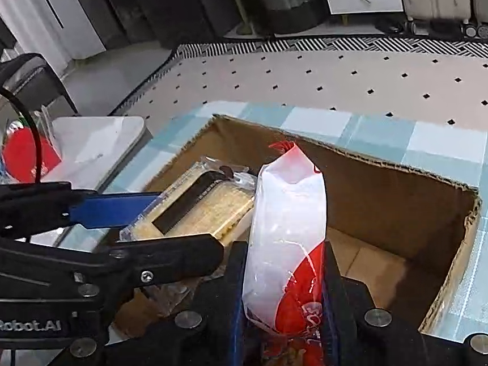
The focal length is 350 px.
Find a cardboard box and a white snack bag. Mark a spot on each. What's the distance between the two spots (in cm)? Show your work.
Cardboard box: pixel (394, 245), depth ~ 22.0 cm
White snack bag: pixel (284, 268), depth ~ 10.4 cm
Gap in the image plane ~ 7.8 cm
Depth gap = 22.0 - 10.4 = 11.6 cm
Straight-line distance = sqrt(gap in the image plane**2 + depth gap**2) = sqrt(7.8**2 + 11.6**2) = 14.0 cm
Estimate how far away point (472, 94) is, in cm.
100.7
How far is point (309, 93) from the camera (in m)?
1.258
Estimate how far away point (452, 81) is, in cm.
107.6
